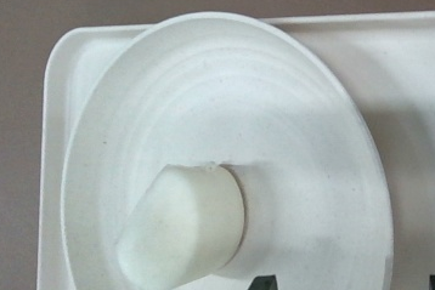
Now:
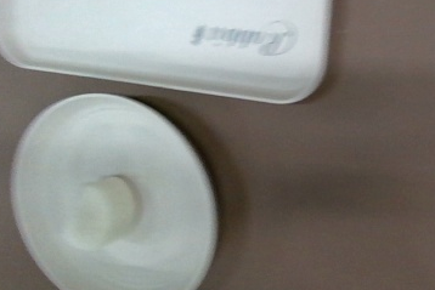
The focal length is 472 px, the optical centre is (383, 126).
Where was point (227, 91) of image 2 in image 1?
out of view
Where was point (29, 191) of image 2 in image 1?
out of view
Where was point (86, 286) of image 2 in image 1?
out of view
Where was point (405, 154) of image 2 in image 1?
out of view
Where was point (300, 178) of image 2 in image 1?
out of view
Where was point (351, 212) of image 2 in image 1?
out of view
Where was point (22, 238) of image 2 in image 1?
out of view
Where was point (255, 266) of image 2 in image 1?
out of view
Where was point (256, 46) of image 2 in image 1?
out of view
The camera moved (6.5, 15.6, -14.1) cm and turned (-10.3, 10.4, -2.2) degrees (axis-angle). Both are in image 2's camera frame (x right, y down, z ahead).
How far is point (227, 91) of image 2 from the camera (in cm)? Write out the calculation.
In image 1: out of view, so can't triangulate
Depth: about 38.0 cm
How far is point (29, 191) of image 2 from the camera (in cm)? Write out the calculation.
In image 1: out of view, so can't triangulate
Depth: about 42.8 cm
